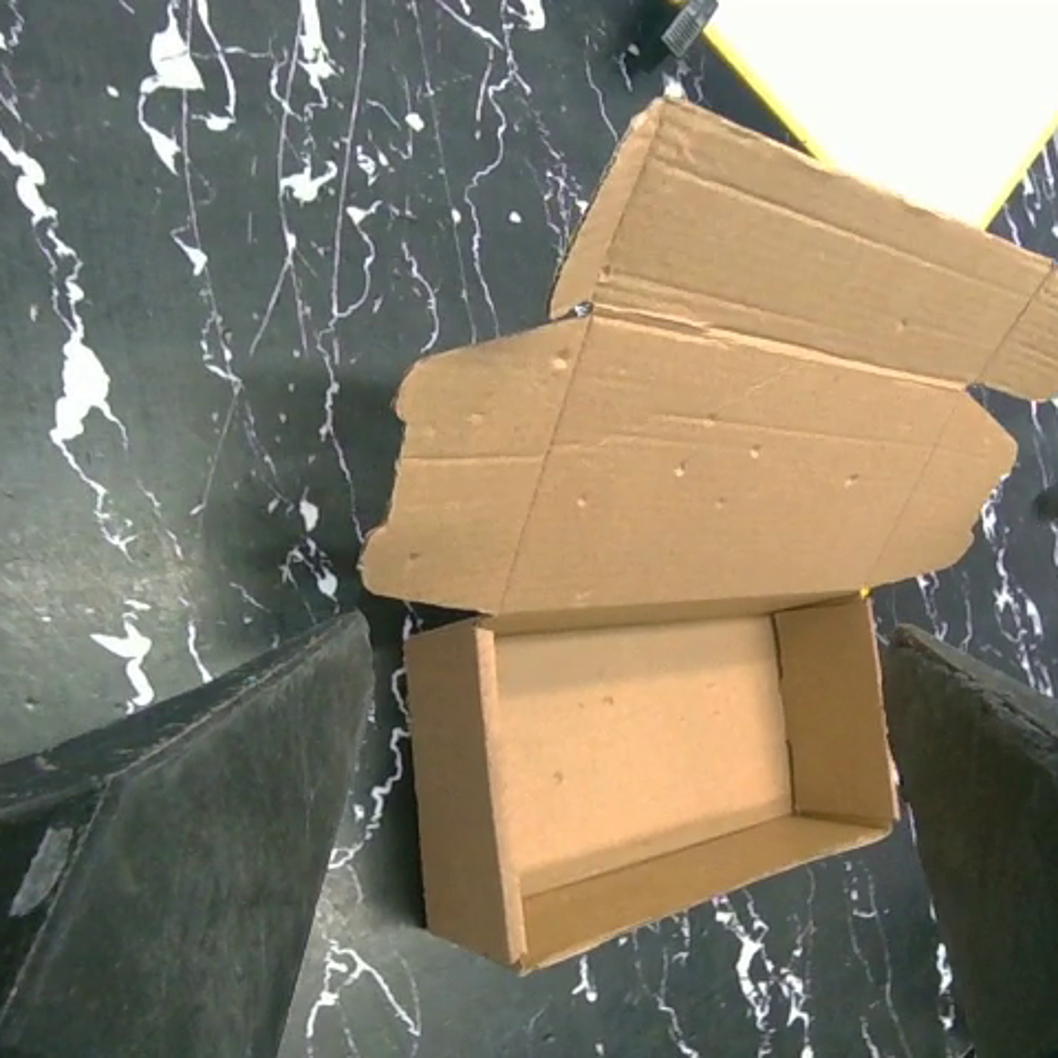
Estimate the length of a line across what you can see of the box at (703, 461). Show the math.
Physical span ≈ 21.9 cm
Edge pixels: (503, 962), (821, 168)
Span in the image = √((821 - 503)² + (962 - 168)²) = 855 px
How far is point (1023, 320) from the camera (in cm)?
29.8
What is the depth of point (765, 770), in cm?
37.0
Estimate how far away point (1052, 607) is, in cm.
56.7
